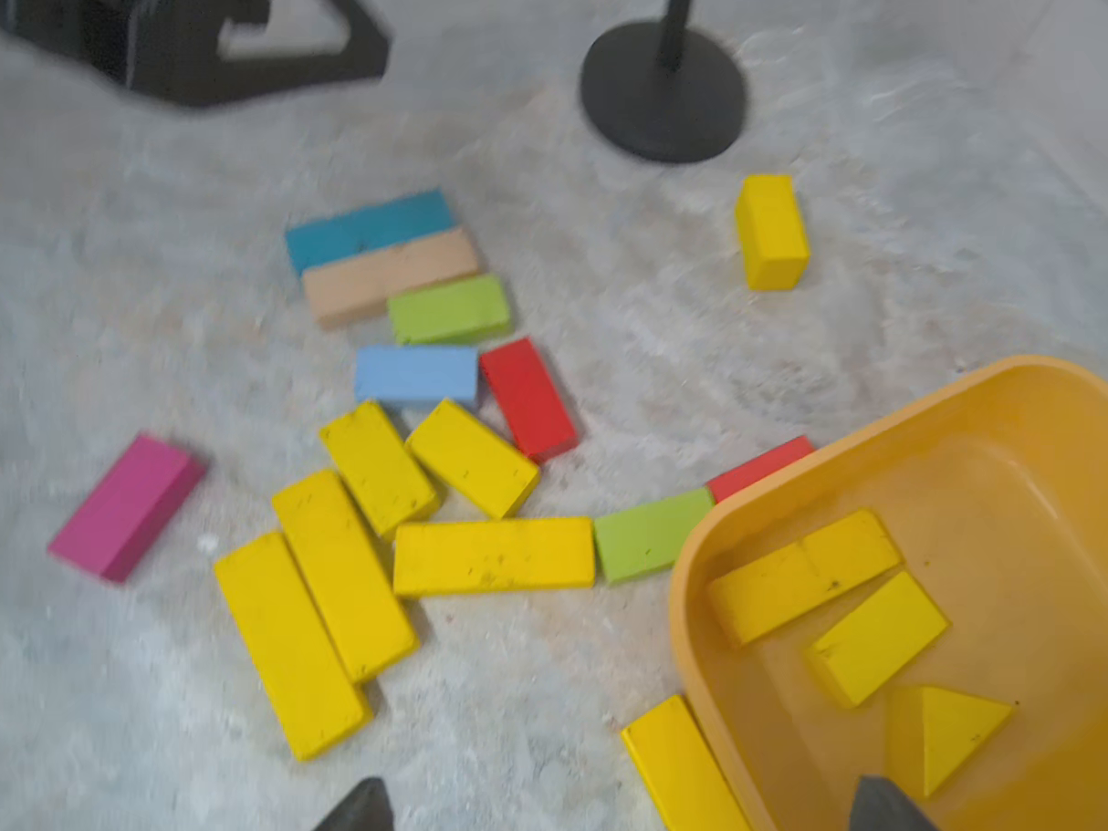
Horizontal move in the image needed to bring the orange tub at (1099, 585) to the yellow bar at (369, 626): left.
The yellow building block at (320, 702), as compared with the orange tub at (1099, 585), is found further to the left in the image.
